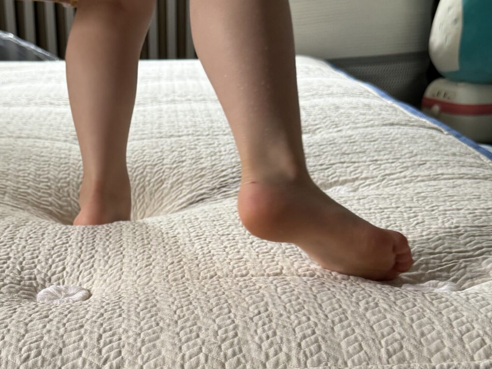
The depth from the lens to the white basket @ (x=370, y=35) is 276.7 centimeters.
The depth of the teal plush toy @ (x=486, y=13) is 257.4 centimeters.
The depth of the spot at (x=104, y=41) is 144.4 centimeters.
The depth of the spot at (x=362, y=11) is 274.4 centimeters.
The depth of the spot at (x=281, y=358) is 113.0 centimeters.
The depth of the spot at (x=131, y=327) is 116.0 centimeters.
